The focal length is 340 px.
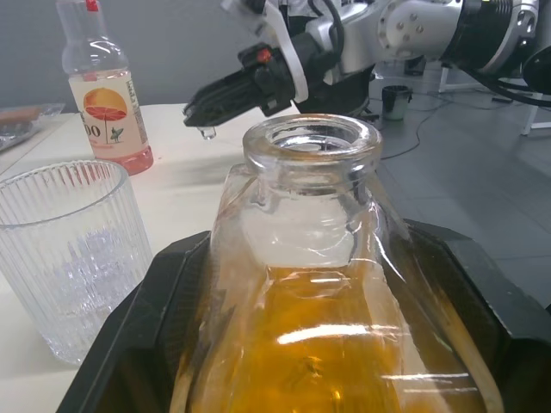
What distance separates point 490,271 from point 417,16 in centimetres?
28.9

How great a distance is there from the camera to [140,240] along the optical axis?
0.18 metres

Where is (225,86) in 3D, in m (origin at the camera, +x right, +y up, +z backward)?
(-0.045, 0.109, -0.311)

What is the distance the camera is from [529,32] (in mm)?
271

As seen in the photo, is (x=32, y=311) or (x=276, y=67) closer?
(x=32, y=311)

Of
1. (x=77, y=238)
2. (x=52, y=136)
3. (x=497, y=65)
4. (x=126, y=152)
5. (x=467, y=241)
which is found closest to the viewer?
(x=467, y=241)

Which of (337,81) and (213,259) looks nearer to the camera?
(213,259)

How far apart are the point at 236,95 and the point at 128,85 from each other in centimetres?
13.0

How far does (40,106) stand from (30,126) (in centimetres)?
5.4

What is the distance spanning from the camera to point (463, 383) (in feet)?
0.20

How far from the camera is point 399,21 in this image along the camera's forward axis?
29.0 cm

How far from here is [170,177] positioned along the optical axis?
0.37m

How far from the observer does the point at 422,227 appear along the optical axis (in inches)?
3.26

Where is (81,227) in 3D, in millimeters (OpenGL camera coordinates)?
(-83, -10, -145)

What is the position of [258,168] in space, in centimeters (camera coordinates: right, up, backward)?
(-0.4, 0.9, -8.5)

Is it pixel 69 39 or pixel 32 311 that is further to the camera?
pixel 69 39

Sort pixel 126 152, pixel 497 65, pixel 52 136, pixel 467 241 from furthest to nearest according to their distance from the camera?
1. pixel 52 136
2. pixel 126 152
3. pixel 497 65
4. pixel 467 241

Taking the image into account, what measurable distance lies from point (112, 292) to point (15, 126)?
46.1cm

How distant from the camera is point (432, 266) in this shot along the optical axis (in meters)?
0.07

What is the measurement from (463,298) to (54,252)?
14.9 cm

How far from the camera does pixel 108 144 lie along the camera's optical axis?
14.06 inches

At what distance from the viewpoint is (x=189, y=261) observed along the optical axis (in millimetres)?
73
